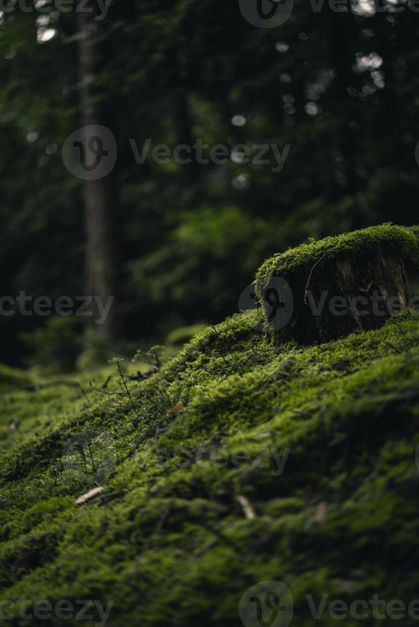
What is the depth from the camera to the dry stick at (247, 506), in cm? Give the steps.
Opposite edges: (240, 495), (252, 520)
Real size across the line of sight ~ 10.5 cm
Size in pixels = sqrt((252 - 240)**2 + (520 - 495)**2) = 28 px
Focal length ~ 490 px
Depth = focal length * real size / size in pixels = 490 * 10.5 / 28 = 183.8 cm
